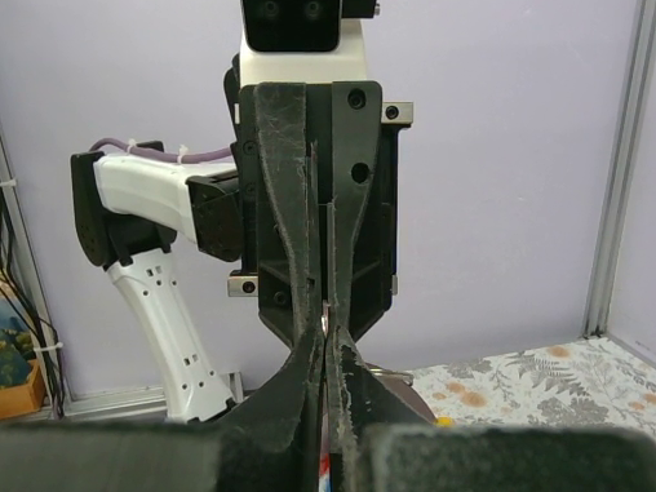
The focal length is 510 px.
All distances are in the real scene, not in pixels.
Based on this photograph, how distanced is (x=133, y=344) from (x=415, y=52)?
0.65 metres

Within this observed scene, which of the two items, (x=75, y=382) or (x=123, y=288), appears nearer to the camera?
(x=123, y=288)

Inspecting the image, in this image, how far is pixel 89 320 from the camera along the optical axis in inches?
31.55

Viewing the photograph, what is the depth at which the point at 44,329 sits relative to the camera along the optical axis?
775 mm

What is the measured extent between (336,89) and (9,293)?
0.73m

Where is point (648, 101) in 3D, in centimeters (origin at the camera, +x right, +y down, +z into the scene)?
(55.1, -24.8, 87.2)

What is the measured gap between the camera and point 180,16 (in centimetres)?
69.3

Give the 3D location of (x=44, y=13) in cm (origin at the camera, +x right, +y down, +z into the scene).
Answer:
(-36.3, -29.7, 65.9)

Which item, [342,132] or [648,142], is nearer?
[342,132]

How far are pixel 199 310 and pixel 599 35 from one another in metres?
0.81

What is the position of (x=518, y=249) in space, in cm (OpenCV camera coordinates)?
(35.7, 0.8, 94.4)

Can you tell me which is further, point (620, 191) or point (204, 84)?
point (620, 191)

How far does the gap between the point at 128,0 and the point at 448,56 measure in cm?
46.8

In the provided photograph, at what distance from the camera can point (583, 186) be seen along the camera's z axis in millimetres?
932

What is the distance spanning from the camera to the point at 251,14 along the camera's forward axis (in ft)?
0.71

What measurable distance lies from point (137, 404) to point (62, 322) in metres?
0.18

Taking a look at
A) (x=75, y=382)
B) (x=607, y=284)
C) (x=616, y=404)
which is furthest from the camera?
(x=607, y=284)

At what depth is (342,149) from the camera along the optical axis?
20.3 centimetres

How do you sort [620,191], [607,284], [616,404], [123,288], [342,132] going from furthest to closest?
[607,284] > [620,191] > [616,404] > [123,288] > [342,132]

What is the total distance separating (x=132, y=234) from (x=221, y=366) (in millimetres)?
419

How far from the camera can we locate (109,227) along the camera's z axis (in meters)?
0.52

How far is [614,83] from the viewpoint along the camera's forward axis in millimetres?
880

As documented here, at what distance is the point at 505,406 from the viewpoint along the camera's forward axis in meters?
0.78
